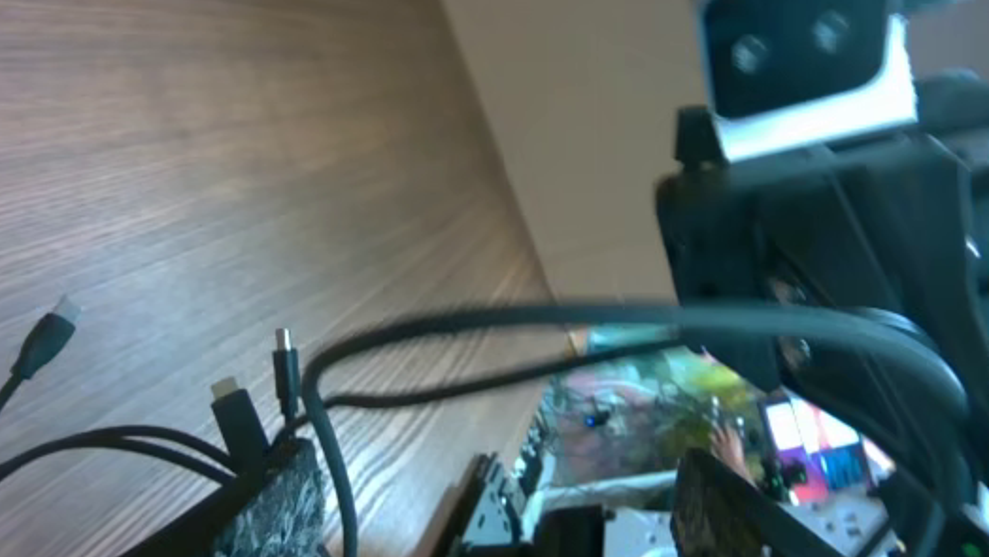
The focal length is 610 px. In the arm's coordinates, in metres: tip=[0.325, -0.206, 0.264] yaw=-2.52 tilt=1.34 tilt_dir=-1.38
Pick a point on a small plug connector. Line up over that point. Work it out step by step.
Small plug connector: pixel (48, 337)
Going straight down, the gripper lands: left of the picture
Gap right in the picture: about 0.039 m
Gap up in the picture: about 0.114 m
Picture right, in the arm's axes = (cos(yaw), sin(yaw)) = (cos(-2.52), sin(-2.52)) = (-0.813, -0.582)
Picture up, in the arm's axes = (-sin(yaw), cos(yaw)) = (0.582, -0.813)
Move = gap right * picture right + gap up * picture up = 0.039 * (-0.813, -0.582) + 0.114 * (0.582, -0.813) = (0.035, -0.115) m
Goal = tip + move = (0.325, -0.206) + (0.035, -0.115) = (0.360, -0.321) m
Length of the move = sqrt(0.035^2 + (-0.115)^2) = 0.120 m
Lined up to begin with (within 0.02 m)? 0.120 >= 0.02, so no
